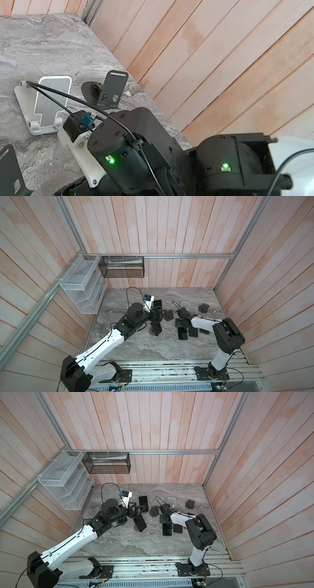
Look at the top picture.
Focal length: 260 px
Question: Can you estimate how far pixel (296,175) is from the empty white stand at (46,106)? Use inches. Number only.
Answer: 14

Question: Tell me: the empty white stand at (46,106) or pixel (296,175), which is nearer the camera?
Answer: pixel (296,175)

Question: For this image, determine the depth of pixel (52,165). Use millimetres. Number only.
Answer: 425

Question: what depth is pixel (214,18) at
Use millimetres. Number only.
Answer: 706

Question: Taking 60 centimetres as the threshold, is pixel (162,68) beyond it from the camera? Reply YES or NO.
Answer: YES.

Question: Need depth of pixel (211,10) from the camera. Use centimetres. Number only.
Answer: 70

